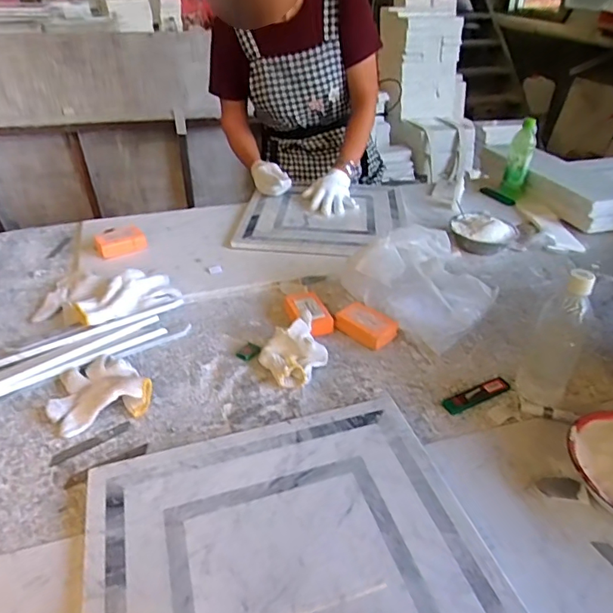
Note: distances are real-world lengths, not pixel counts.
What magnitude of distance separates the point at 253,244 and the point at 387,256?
345mm

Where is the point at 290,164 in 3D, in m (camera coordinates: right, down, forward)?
(-0.045, -0.402, 1.344)

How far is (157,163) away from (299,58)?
3.151 feet

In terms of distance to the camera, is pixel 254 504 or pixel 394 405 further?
pixel 394 405

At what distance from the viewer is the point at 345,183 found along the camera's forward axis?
3.981 ft

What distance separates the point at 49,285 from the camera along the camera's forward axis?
91.9 centimetres

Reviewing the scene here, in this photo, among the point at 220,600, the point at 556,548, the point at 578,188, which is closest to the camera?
the point at 220,600

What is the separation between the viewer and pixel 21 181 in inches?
70.90

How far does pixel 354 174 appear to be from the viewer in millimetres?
1309

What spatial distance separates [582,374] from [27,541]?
2.480 ft

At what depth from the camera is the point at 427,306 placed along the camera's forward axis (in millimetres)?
801

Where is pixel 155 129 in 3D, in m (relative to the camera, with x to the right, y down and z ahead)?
(-0.577, -0.680, 1.821)

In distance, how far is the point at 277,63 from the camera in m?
1.181

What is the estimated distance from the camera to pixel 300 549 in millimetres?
490

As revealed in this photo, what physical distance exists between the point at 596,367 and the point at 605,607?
364mm

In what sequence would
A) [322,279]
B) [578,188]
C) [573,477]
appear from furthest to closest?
[578,188]
[322,279]
[573,477]

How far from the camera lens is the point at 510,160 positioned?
119.1 centimetres

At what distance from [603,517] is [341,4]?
1169mm

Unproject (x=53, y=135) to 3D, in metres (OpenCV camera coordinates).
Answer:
(-0.909, -0.617, 1.710)

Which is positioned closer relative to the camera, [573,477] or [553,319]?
[573,477]

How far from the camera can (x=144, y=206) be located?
2.019 m

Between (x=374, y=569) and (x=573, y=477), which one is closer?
(x=374, y=569)

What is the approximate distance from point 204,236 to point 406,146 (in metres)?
1.420
